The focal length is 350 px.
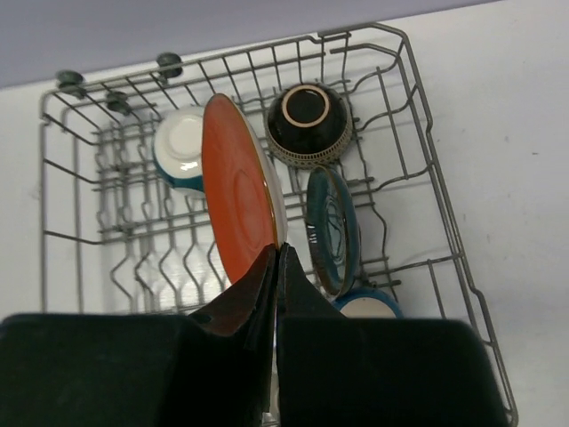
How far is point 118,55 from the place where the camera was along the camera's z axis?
0.494m

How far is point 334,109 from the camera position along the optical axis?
407mm

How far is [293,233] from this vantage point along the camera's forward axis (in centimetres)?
44.0

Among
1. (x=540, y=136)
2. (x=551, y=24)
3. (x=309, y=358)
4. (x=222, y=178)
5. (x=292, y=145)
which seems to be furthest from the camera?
(x=551, y=24)

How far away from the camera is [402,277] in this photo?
1.366 ft

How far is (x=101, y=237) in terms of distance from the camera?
458mm

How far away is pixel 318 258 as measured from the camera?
409 millimetres

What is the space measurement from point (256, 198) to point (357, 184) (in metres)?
0.295

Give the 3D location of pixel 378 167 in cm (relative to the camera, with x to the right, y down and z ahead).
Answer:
(11.2, -5.7, 45.1)

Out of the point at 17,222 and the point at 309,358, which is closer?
the point at 309,358

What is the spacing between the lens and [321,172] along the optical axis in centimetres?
36.5

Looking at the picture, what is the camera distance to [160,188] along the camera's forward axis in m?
0.467

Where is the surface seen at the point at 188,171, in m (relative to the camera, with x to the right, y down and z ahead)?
(-0.118, -0.046, 0.399)

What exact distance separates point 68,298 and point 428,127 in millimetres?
484

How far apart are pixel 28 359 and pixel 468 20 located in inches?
23.75

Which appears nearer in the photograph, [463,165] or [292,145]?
[292,145]

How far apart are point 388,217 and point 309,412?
423 millimetres

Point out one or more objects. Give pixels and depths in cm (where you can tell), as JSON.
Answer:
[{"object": "white-inside bowl", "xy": [181, 143], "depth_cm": 39.9}, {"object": "upright teal plate", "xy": [331, 228]}, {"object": "brown bowl", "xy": [307, 120], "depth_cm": 39.5}]
